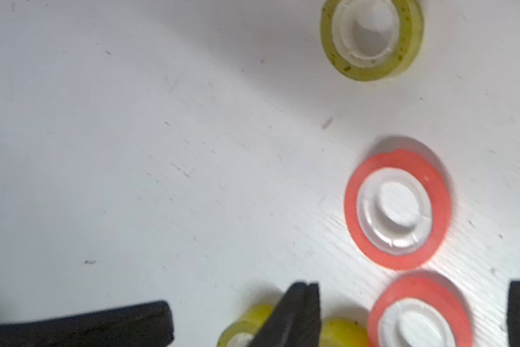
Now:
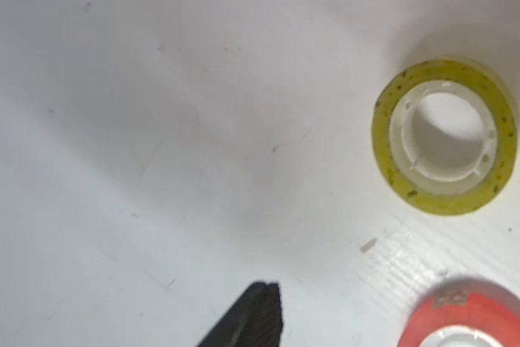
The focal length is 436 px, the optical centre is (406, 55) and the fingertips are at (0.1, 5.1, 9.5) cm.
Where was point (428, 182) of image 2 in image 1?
[358, 60]
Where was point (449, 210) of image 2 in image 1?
[371, 77]
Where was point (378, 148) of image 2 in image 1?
[324, 39]
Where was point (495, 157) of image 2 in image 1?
[397, 38]
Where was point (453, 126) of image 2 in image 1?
[379, 26]
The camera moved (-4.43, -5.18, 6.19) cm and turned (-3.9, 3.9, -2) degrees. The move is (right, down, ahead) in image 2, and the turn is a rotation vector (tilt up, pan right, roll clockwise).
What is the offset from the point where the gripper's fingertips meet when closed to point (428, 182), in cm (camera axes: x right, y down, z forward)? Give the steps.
In image 1: (358, 60)
Lens distortion: small
Corrected for the turn = (358, 60) rotated by (3.9, -3.9, 2) degrees = (328, 28)
Disparity in y = 28 - 182 = -154 px
Pixels from centre = 28 - 55 = -27 px
Depth = (focal length · move down - pixels from centre · move ahead) / disparity = (436 · (-5.18) - (-27) · 6.19) / (-154) = (-2258.48 - (-167.13)) / (-154) = -2091.35 / (-154) = 13.6 cm
Right of the camera ≈ 0.7 cm
Down from the camera ≈ 3.7 cm
Offset = (right, down, depth) - fingertips = (0.7, 3.7, 13.6) - (0.1, 5.1, 9.5) = (0.6, -1.4, 4.1) cm
Between the fingers? no
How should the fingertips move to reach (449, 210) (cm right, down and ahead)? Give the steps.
In image 1: (371, 77)
Lens distortion: small
Corrected for the turn = (371, 77) rotated by (3.9, -3.9, 2) degrees = (341, 46)
Disparity in y = 46 - 210 = -164 px
Pixels from centre = 46 - 55 = -9 px
Depth = (focal length · move down - pixels from centre · move ahead) / disparity = (436 · (-5.18) - (-9) · 6.19) / (-164) = (-2258.48 - (-55.71)) / (-164) = -2202.77 / (-164) = 13.4 cm
Right of the camera ≈ 1.3 cm
Down from the camera ≈ 4.5 cm
Offset = (right, down, depth) - fingertips = (1.3, 4.5, 13.4) - (0.1, 5.1, 9.5) = (1.2, -0.6, 3.9) cm
Between the fingers? no
